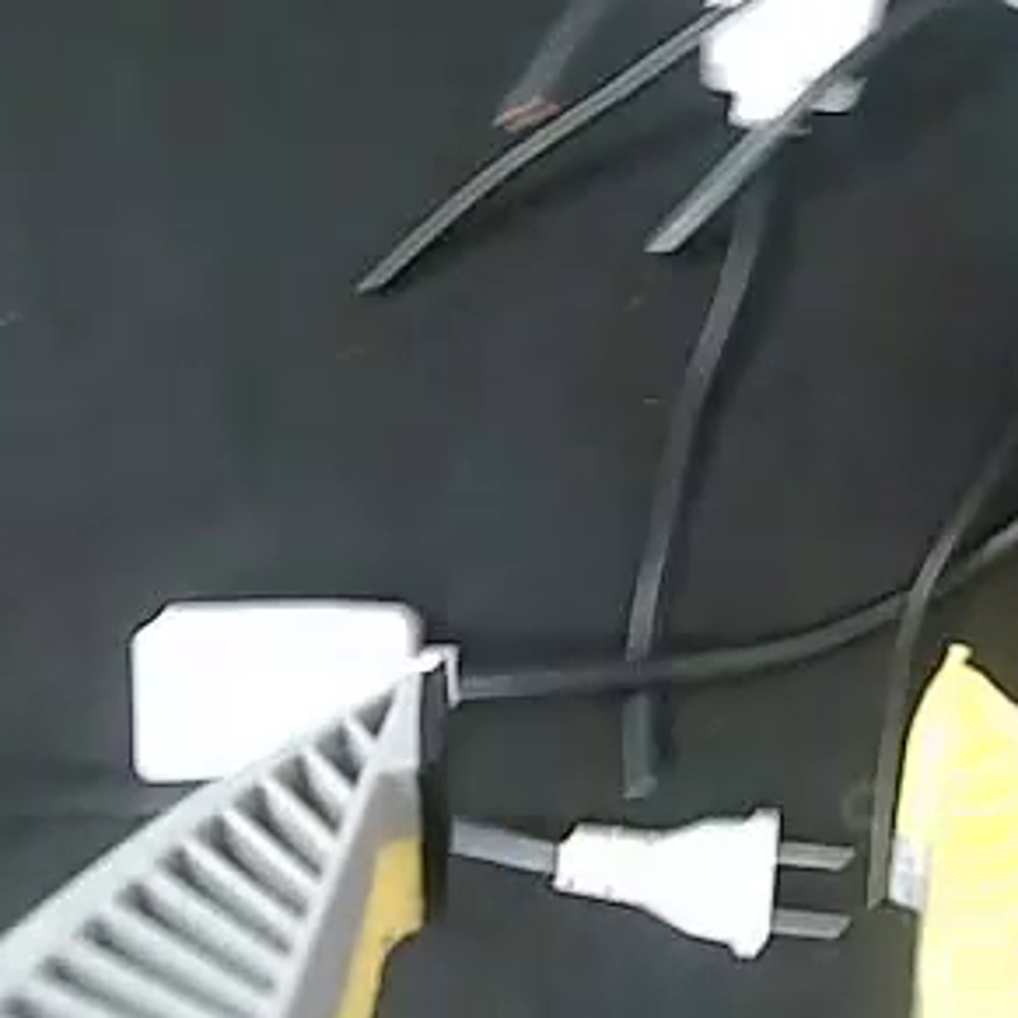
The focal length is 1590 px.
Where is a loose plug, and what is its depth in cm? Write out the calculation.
Pixel: (666, 872)
Endpoints: (698, 822), (709, 937)
Span in the image = √((709 − 698)² + (937 − 822)²) = 116 px
True span ≈ 2.1 cm
Distance from the camera = focal length × true span / span in the image = 1590 × 2.1 / 116 = 28.8 cm
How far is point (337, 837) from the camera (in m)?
0.107
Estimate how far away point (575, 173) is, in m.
0.324
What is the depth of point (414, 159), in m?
0.328
